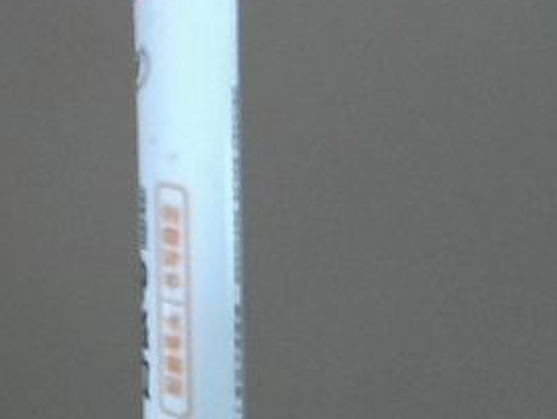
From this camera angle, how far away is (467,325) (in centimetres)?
35.7

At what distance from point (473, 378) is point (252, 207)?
0.333 feet

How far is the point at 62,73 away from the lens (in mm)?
319

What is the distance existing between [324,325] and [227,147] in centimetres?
22.3

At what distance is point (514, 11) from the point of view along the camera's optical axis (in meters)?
0.359

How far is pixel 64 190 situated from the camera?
1.051 feet

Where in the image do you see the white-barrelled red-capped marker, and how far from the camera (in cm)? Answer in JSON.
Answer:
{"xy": [180, 349], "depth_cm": 12.6}

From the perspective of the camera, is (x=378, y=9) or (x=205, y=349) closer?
(x=205, y=349)

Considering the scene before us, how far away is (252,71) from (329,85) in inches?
1.09

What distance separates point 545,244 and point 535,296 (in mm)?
19

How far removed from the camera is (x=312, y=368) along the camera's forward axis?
0.343m

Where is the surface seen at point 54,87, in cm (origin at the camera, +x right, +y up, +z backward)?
(-7.6, 4.2, -31.9)

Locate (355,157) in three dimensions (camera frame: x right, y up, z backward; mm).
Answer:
(27, 18, -346)

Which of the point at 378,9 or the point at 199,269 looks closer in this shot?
the point at 199,269

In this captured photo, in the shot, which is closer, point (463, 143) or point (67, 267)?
point (67, 267)

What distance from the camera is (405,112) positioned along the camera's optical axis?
35.0cm

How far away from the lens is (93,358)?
0.324m

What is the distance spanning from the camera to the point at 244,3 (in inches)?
13.18
